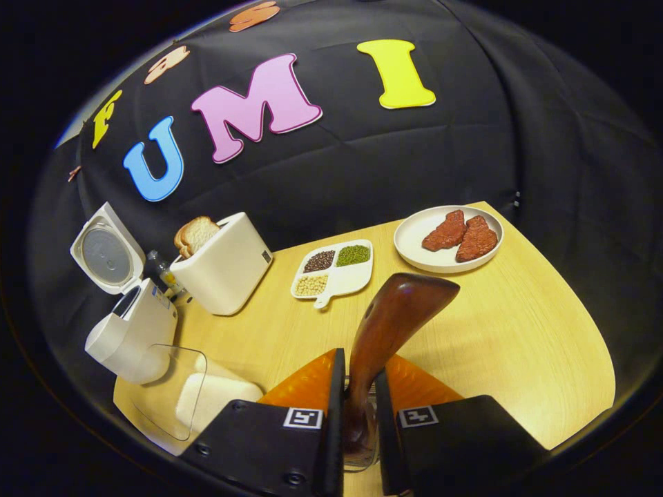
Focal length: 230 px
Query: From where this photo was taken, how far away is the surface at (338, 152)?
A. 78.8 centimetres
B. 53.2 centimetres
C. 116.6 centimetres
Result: B
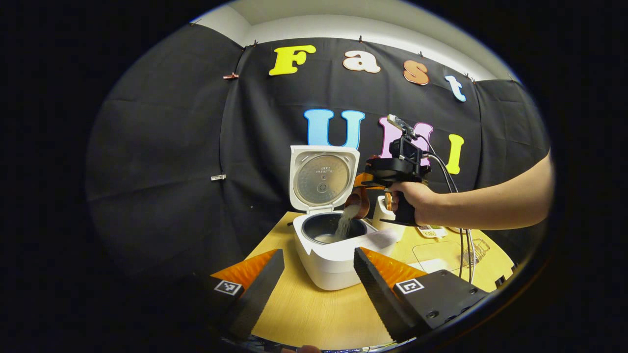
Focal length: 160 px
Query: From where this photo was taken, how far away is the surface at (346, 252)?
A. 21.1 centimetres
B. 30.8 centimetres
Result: B
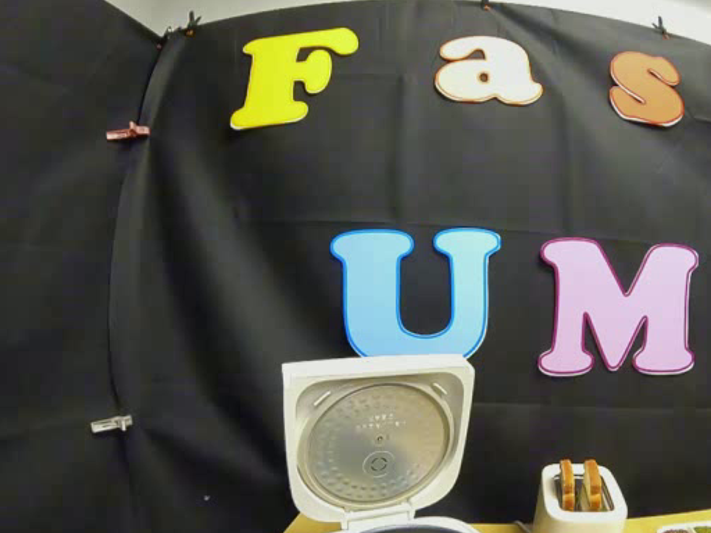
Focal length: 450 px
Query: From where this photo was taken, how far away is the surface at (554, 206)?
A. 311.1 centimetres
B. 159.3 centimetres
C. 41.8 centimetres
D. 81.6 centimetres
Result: D
